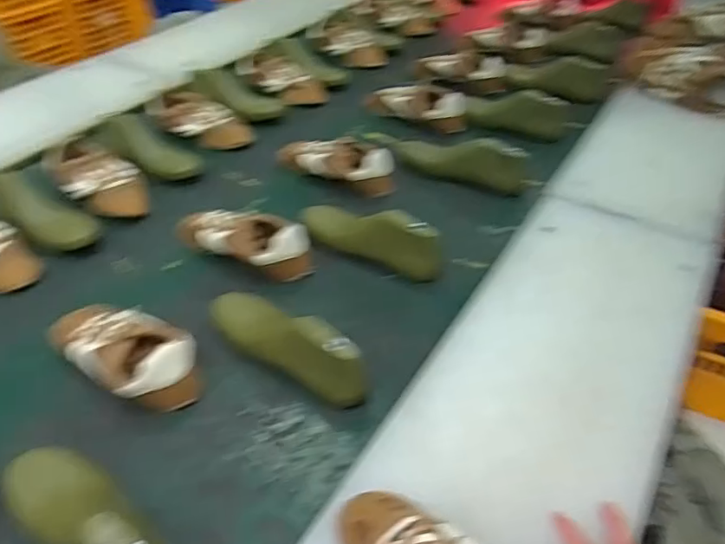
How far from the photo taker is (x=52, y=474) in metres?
0.539

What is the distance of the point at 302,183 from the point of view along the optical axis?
100.0 cm

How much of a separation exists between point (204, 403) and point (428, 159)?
569 mm

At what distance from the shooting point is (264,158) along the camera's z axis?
1.056 meters

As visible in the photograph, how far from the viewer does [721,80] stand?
101.4cm

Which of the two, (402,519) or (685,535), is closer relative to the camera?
(402,519)

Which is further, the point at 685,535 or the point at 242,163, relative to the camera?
the point at 242,163

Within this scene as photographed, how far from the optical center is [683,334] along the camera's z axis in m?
0.634

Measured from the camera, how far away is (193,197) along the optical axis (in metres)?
0.951

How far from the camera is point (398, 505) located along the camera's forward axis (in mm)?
476

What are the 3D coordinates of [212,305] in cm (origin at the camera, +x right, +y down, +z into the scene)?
(-19.1, 4.3, 71.9)

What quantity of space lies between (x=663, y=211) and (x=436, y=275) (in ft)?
1.320

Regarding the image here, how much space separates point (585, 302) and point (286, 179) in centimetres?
55.6

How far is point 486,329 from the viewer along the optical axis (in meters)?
0.677

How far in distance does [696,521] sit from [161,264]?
83.0 centimetres

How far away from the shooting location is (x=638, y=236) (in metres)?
0.734

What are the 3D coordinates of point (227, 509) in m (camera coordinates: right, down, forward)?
(-0.134, 0.236, 0.559)

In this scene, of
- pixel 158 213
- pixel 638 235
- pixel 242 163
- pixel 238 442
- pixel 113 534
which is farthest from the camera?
pixel 242 163

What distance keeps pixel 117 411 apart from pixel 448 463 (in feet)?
1.225

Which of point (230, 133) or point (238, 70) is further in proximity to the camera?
point (238, 70)

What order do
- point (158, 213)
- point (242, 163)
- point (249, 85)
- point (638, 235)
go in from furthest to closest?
1. point (249, 85)
2. point (242, 163)
3. point (158, 213)
4. point (638, 235)

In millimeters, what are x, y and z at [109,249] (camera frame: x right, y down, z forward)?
(-384, -35, 853)

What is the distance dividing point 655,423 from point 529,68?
0.993 meters
